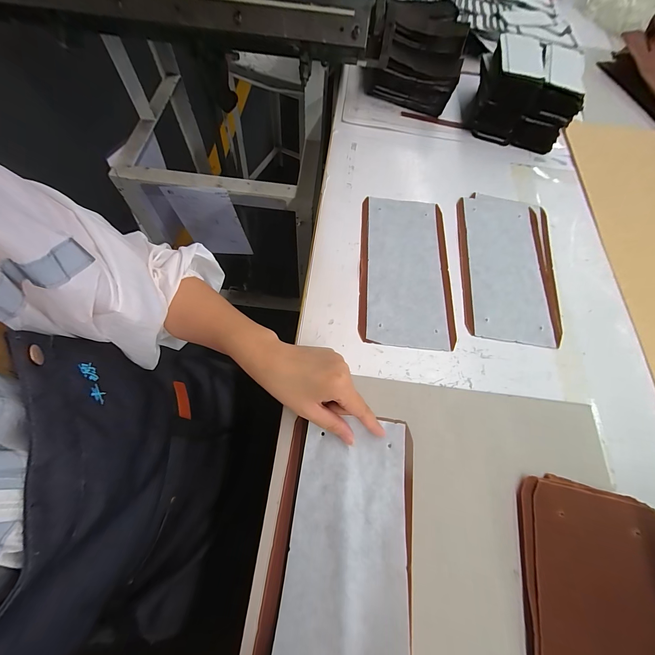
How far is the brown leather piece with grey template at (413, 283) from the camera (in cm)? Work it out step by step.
Endpoints: (412, 201), (408, 348)
Actual span ~ 21.1 cm
Apparent span = sqrt((412 - 408)**2 + (348 - 201)**2) = 147 px
Focal length ~ 290 px
Distance = focal length * actual span / apparent span = 290 * 21.1 / 147 = 41.6 cm
